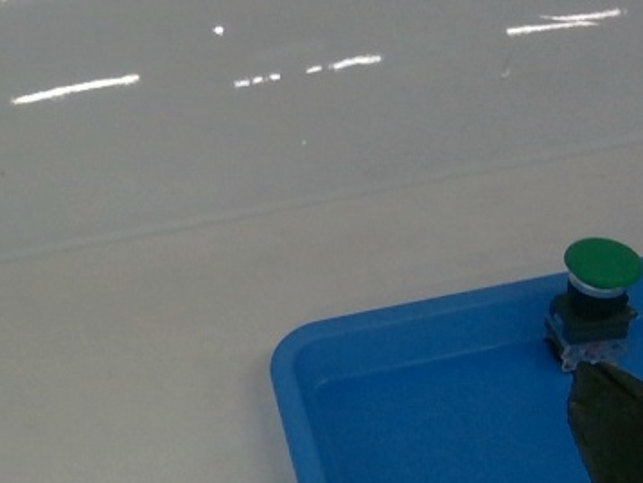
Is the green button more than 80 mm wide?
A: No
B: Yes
A
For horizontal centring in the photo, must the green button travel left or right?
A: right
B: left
B
